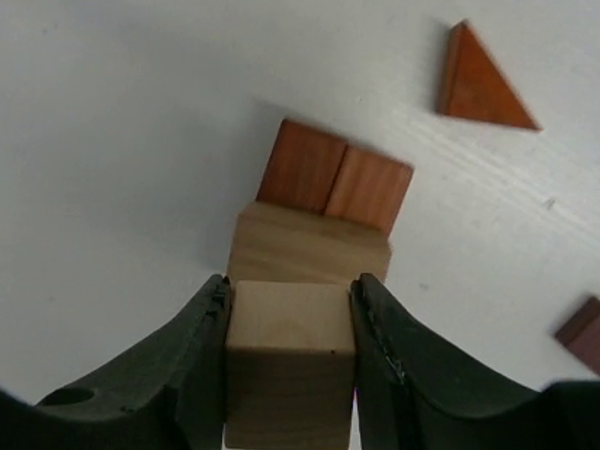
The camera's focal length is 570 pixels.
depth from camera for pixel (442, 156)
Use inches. ~10.9 inches
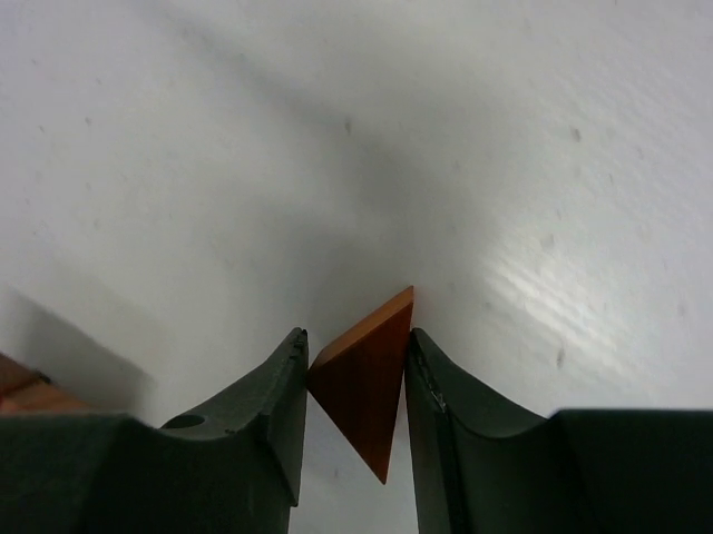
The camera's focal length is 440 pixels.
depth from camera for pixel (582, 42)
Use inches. ~5.2 inches
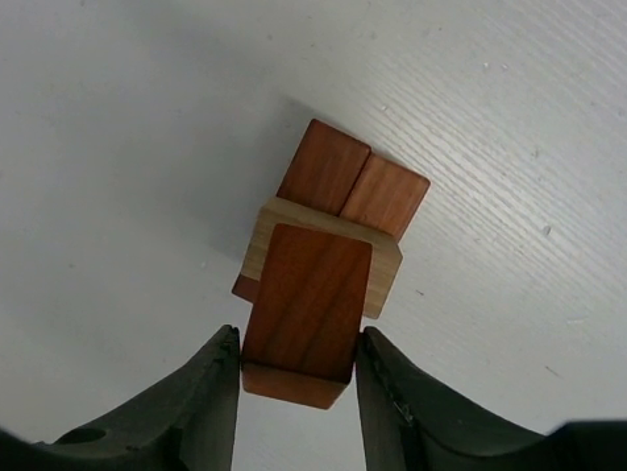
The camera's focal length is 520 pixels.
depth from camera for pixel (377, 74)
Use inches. ~10.1 inches
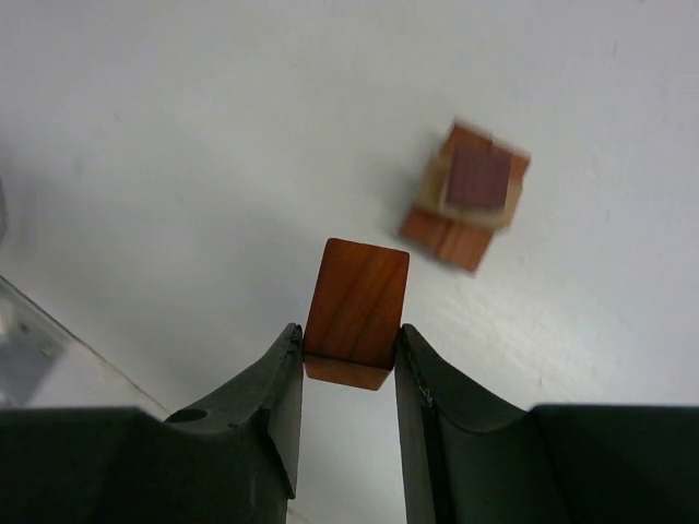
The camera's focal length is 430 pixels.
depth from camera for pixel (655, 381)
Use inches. ~12.3 inches
